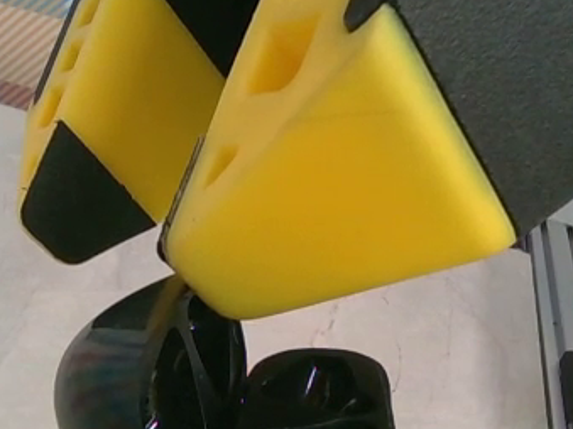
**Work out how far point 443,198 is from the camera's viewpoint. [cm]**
7.6

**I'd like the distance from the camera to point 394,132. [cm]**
7.2

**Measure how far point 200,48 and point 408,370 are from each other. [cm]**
38.8

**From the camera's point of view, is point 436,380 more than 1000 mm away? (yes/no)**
no

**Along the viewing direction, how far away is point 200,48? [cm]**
14.8

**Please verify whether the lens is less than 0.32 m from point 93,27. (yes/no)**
yes

